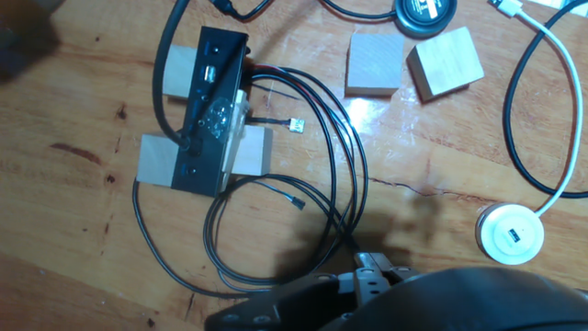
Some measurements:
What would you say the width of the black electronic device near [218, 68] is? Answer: 4.0 cm
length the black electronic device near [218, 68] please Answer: 14.5 cm
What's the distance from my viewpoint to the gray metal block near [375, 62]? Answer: 38.3 cm
